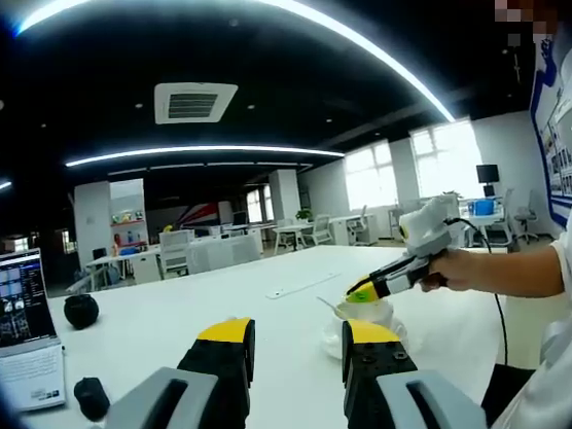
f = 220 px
Which has the larger depth value, the spot at pixel (349,279) or the spot at pixel (171,138)? -> It's the spot at pixel (171,138).
Which has the larger depth value, the spot at pixel (220,82) or the spot at pixel (355,186)? -> It's the spot at pixel (355,186).
Which has the larger depth value, the spot at pixel (116,234) or the spot at pixel (278,51)? -> It's the spot at pixel (116,234).
